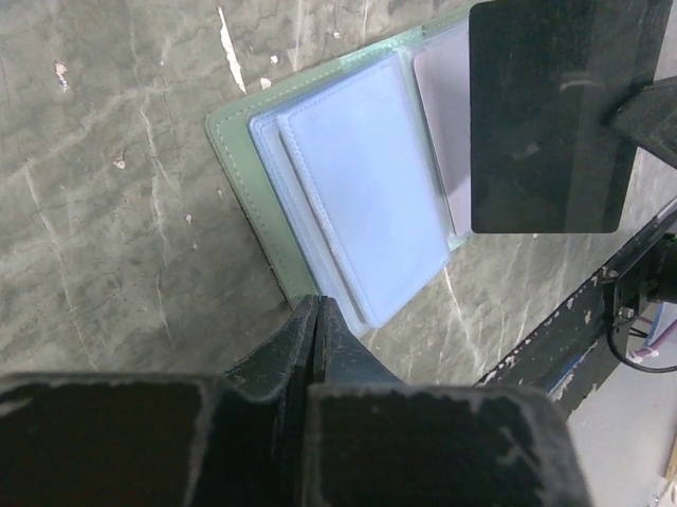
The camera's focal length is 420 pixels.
<question>Give me the direct distance from the surface at (256, 358) to the surface at (190, 155). [millimeters] A rough figure will do. Spell it out.</question>
<answer>seventy-three millimetres</answer>
<question>What distance is there between the surface at (70, 126) and the surface at (225, 456) in millimeters? A rough figure will do. Spell it out.</question>
<answer>one hundred nine millimetres</answer>
<question>Which one is more in the foreground, the surface at (135, 207) or the surface at (593, 390)?</question>
<answer>the surface at (135, 207)</answer>
<question>Check: the surface at (190, 155) nearer than 70 millimetres to camera?</question>
<answer>no</answer>
<question>How far away does the surface at (256, 358) sit from the point where this was shot in millimeters? A rough figure will do. Spell it out.</question>
<answer>ninety millimetres</answer>
<question>So how far away from us is the surface at (147, 338) in this picture in millimeters? A rough figure will do. Spell it out.</question>
<answer>one hundred thirty-two millimetres</answer>
<question>Please tell me whether the surface at (70, 126) or the surface at (225, 456) is farther from the camera.</question>
<answer>the surface at (70, 126)</answer>
